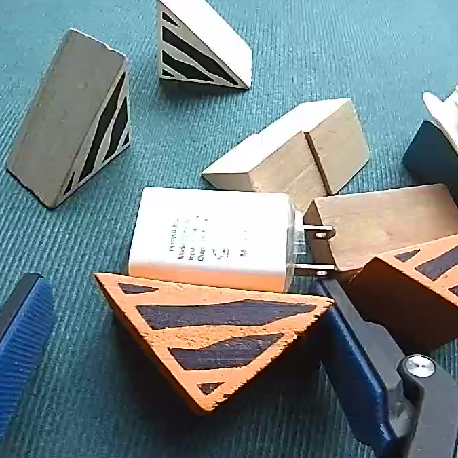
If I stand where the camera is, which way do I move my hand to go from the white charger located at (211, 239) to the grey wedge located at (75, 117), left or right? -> left
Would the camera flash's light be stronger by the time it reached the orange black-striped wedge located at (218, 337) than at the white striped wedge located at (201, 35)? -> yes
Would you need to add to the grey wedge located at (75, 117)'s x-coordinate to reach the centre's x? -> yes
